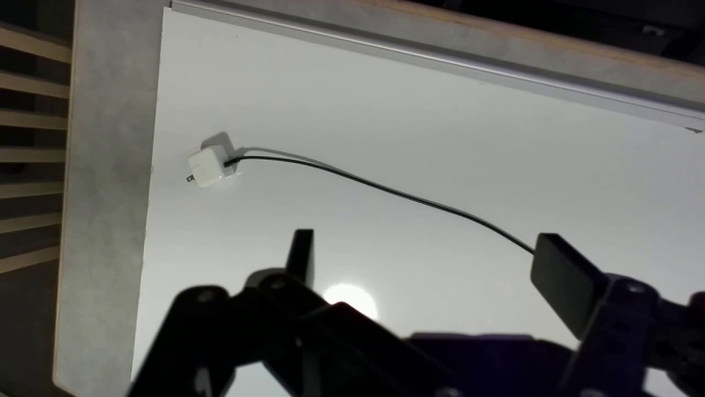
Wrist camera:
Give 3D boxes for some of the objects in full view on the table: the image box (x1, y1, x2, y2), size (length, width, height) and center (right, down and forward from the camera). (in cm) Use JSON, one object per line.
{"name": "white power adapter", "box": [187, 145, 235, 187], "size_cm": [6.6, 4.4, 3.3], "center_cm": [-19.1, -4.1, 54.2]}

